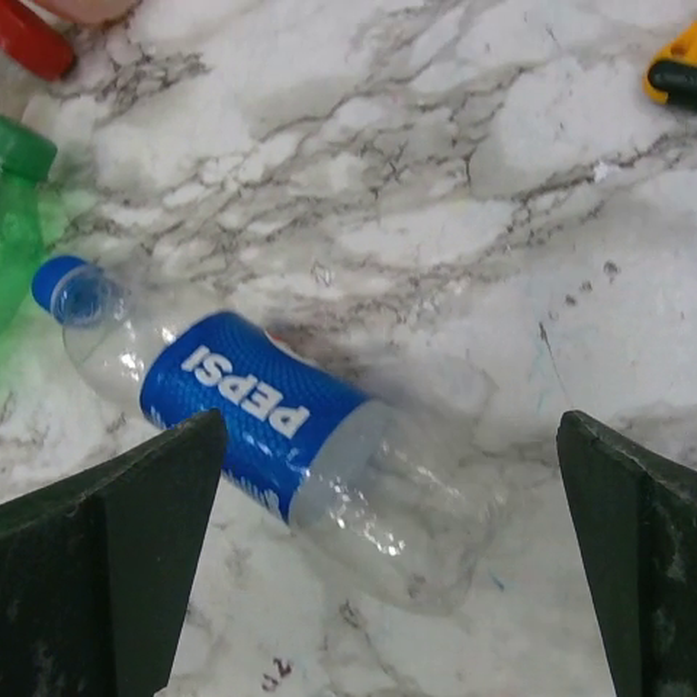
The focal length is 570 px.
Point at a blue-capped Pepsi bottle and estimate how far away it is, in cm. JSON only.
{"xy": [350, 468], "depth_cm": 19.8}
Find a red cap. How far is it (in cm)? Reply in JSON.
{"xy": [7, 22], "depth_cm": 26.0}
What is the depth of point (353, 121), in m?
0.25
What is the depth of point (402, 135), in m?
0.24
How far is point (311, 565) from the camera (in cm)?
25.8
